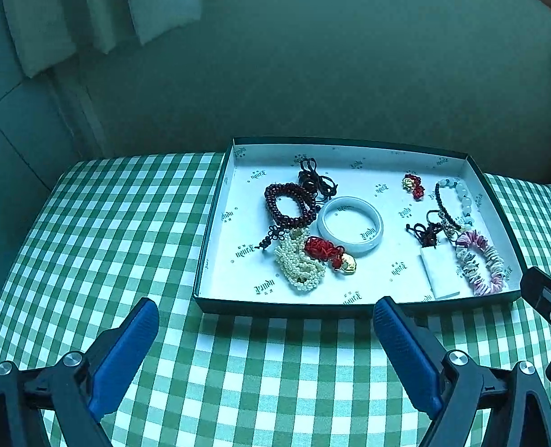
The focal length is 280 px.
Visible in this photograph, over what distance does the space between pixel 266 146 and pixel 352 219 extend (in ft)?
0.491

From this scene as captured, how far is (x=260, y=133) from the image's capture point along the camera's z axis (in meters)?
0.638

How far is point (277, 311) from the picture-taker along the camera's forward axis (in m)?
0.228

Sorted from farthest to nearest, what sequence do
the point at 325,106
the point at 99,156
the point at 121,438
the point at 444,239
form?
the point at 99,156, the point at 325,106, the point at 444,239, the point at 121,438

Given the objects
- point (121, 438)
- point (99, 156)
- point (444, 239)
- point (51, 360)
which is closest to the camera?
point (121, 438)

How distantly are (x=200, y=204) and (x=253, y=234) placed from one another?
0.082 meters

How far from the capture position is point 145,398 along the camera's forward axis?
18.8 centimetres

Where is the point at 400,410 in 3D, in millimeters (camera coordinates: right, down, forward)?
(108, 159, 179)

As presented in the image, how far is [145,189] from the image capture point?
35.0 centimetres

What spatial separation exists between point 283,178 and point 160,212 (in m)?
0.161

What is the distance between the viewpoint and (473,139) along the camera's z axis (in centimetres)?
54.4

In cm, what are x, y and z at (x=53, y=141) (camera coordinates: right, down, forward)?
(-51.3, -19.3, 47.0)

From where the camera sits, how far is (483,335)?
0.211m

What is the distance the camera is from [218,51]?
0.477 meters

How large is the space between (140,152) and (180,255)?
0.565 metres

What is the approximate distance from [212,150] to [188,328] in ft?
1.803

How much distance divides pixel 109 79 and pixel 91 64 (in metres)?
0.069

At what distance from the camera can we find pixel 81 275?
0.263 m

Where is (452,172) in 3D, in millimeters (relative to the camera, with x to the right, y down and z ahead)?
(268, -77, 353)

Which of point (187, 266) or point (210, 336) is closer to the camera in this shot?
point (210, 336)

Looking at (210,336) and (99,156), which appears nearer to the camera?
(210,336)

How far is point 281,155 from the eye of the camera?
37.0cm

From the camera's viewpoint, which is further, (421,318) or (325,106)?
(325,106)
